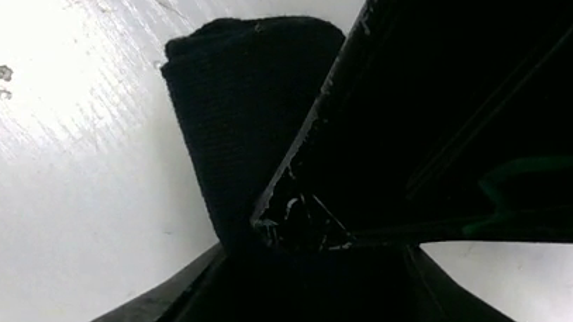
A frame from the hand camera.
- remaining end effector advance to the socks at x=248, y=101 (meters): 0.005
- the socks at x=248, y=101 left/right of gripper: left
